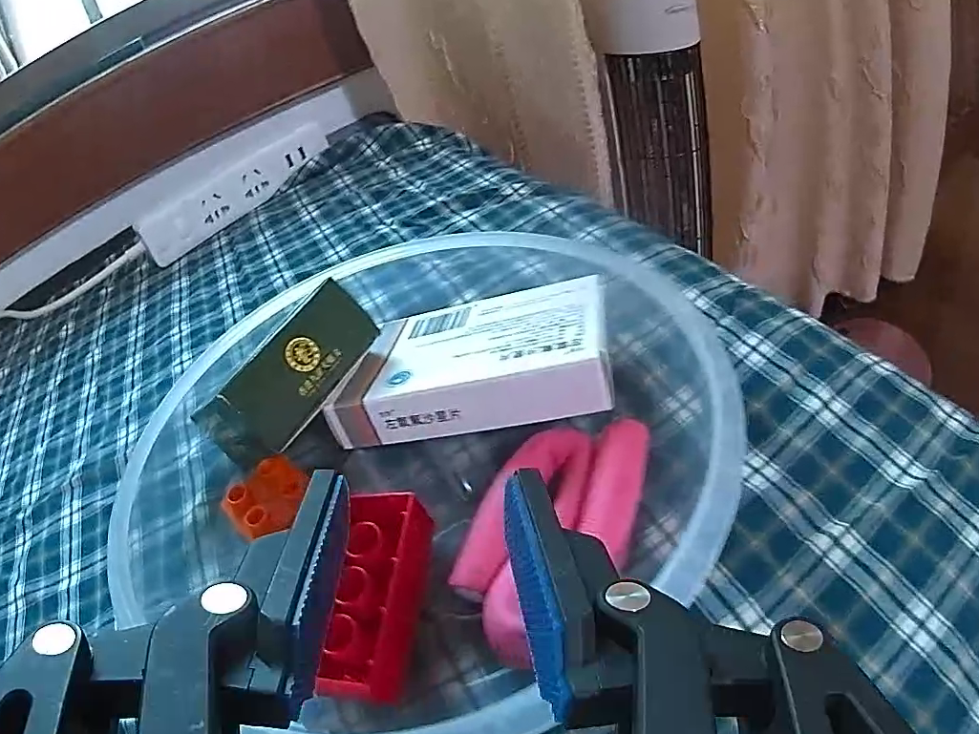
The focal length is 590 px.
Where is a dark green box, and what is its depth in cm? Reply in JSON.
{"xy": [281, 387], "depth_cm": 20.0}
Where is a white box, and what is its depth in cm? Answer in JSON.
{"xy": [524, 356], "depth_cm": 18.9}
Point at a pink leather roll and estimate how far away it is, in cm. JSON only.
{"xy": [557, 451], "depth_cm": 18.1}
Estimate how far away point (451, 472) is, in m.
0.21
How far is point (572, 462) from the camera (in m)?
0.18
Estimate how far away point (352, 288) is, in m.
0.28
